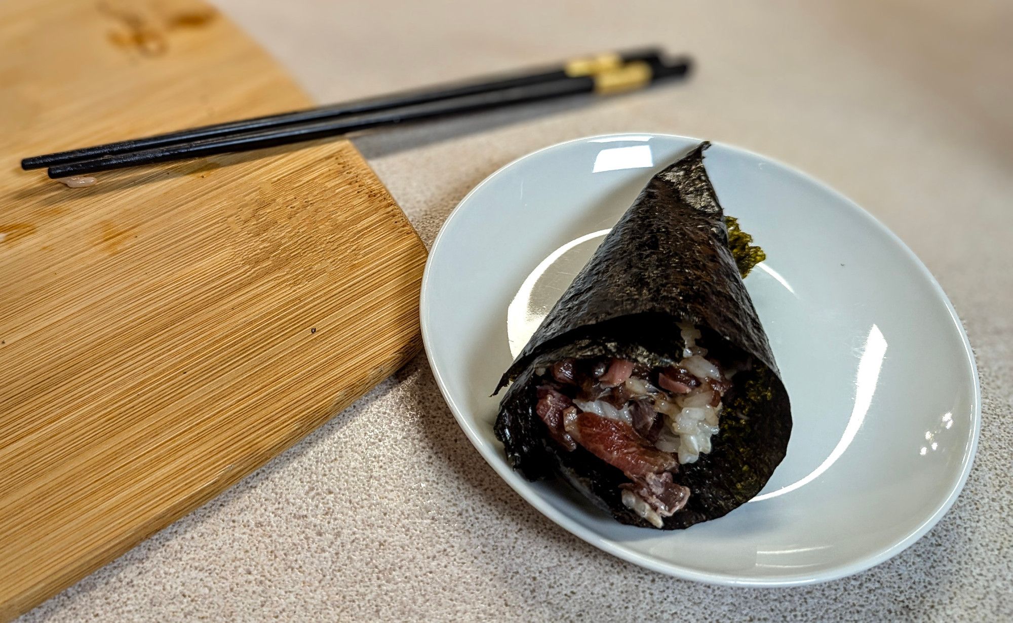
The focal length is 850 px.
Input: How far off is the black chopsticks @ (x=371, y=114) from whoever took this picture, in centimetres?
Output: 32.6
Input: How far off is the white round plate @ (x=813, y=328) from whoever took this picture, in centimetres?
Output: 27.8
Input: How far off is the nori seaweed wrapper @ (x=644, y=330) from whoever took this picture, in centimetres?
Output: 23.1
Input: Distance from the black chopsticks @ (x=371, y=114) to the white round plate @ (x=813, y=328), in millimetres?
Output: 178
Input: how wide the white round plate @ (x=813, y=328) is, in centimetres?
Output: 17.9
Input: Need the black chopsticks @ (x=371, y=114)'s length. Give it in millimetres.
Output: 258
